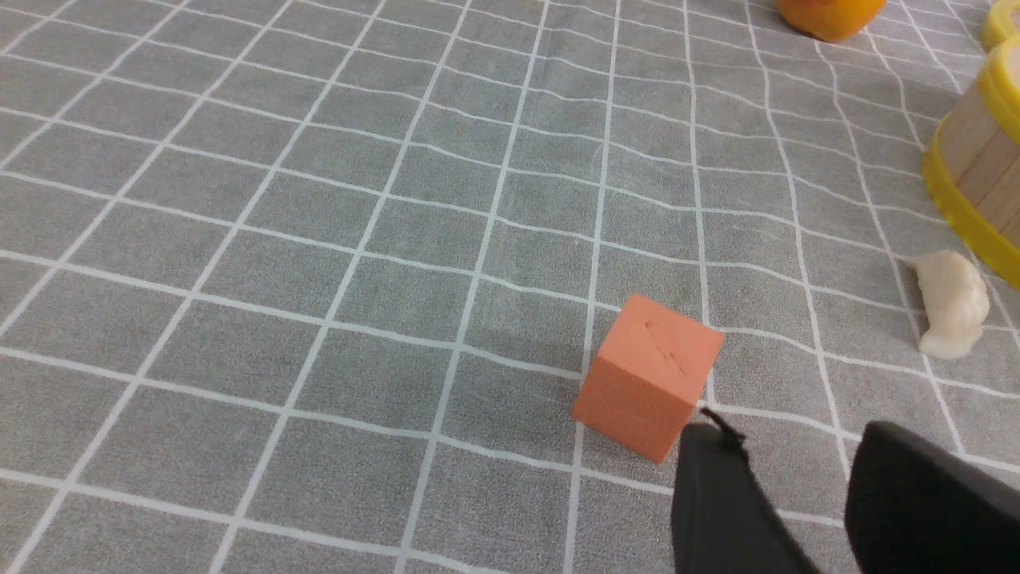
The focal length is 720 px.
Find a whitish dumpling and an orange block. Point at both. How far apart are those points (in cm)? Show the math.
Whitish dumpling: pixel (948, 302), depth ~ 31.0 cm
Orange block: pixel (649, 375), depth ~ 22.6 cm
Offset across the image ~ 14.5 cm
Depth offset = 31.0 - 22.6 = 8.4 cm
Straight-line distance = sqrt(offset across the image**2 + depth offset**2) = sqrt(14.5**2 + 8.4**2) = 16.8 cm
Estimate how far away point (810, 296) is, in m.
0.323
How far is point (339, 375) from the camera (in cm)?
24.3
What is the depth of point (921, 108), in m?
0.467
